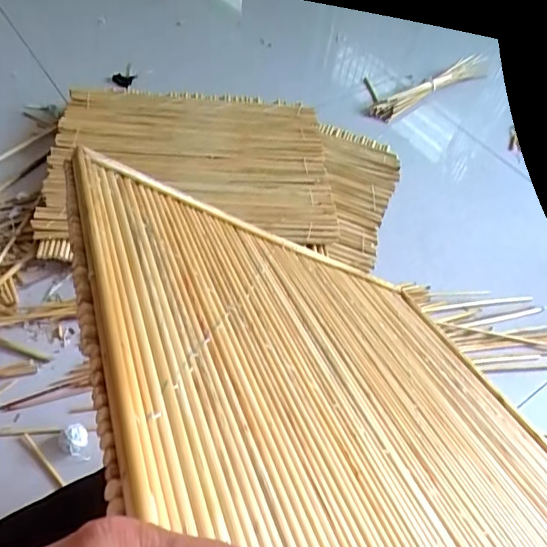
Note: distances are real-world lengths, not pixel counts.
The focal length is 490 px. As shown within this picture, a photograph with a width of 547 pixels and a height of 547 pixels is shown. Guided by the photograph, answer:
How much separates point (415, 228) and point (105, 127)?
2.059 ft

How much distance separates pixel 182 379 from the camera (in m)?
0.23

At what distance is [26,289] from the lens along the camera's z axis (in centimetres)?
77.9

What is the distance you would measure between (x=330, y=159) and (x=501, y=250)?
42.7 centimetres

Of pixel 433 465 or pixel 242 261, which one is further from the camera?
pixel 242 261

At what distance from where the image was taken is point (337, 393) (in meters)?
0.31

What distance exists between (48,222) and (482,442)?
68.8cm

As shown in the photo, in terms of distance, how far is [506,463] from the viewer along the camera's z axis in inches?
14.77

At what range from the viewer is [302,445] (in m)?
0.25

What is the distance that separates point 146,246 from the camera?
0.31 meters

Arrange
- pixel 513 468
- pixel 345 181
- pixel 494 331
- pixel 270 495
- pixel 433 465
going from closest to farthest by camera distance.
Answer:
pixel 270 495 < pixel 433 465 < pixel 513 468 < pixel 494 331 < pixel 345 181

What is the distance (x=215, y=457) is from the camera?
20.9 cm

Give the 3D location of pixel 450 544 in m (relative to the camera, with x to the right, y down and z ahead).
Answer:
(0.091, 0.140, 0.256)

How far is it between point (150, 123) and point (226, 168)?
6.79 inches

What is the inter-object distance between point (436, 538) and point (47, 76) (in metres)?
0.99

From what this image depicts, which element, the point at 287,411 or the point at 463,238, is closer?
the point at 287,411

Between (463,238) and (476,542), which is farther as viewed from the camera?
(463,238)

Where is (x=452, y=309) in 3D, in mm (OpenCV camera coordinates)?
(318, 64, 880)

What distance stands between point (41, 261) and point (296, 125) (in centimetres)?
60.5

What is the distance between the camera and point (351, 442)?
0.915ft

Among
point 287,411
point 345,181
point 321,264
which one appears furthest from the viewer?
point 345,181

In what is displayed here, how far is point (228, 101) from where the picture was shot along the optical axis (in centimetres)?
109.7

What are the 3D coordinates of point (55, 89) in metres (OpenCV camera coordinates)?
(-0.445, -0.376, 0.997)
